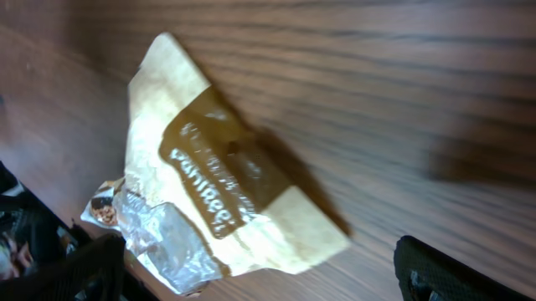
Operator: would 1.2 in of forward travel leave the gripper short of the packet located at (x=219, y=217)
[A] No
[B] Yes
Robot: B
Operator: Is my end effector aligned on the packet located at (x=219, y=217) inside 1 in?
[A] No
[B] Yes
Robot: A
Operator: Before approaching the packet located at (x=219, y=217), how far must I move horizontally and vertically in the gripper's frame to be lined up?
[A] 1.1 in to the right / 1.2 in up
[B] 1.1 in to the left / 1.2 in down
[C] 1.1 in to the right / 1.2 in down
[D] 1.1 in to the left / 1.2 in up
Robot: B
